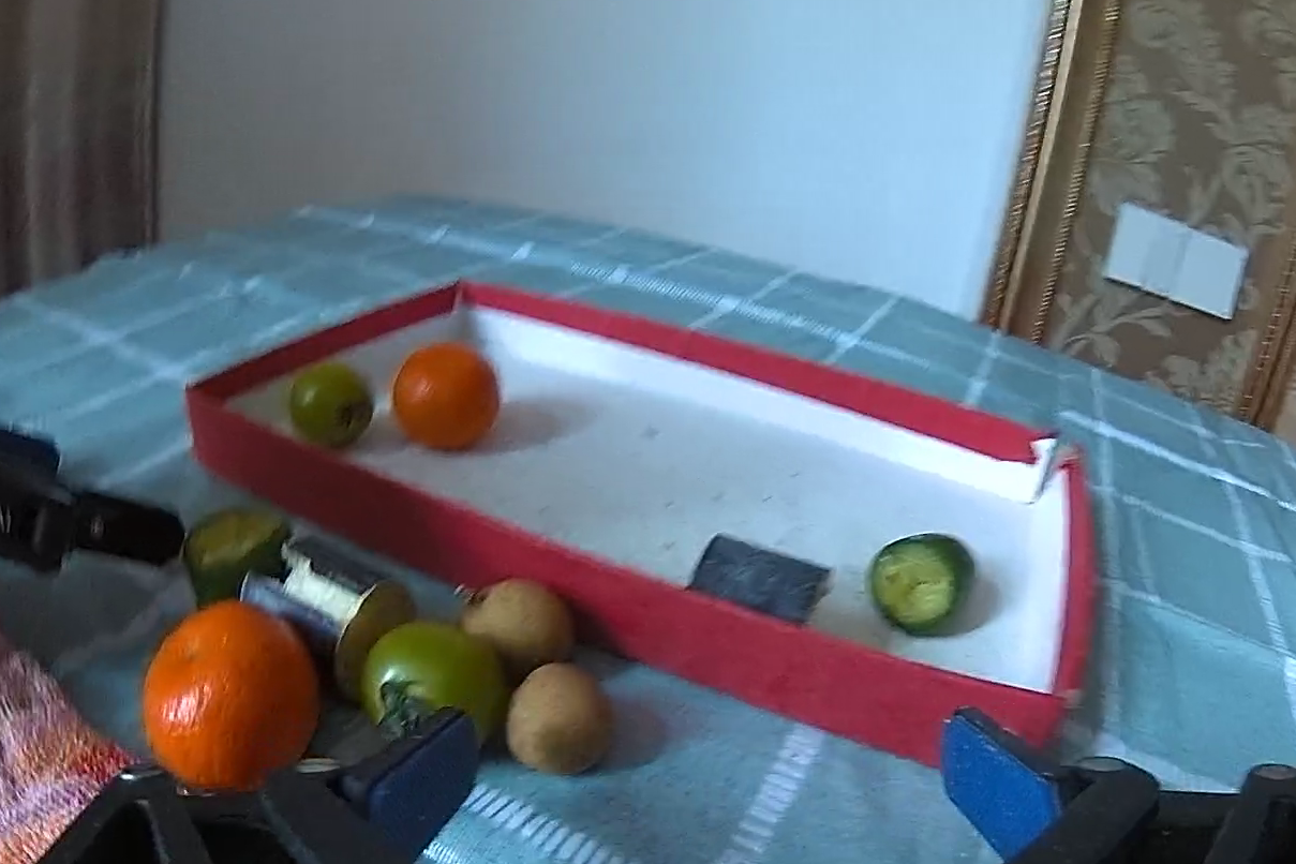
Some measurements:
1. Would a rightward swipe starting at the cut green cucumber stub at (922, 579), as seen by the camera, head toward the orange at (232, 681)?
no
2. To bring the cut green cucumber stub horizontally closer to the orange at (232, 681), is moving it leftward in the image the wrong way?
no
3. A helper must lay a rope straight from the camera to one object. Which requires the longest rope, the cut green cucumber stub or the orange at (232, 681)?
the cut green cucumber stub
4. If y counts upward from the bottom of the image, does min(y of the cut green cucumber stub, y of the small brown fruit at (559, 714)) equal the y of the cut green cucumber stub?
no
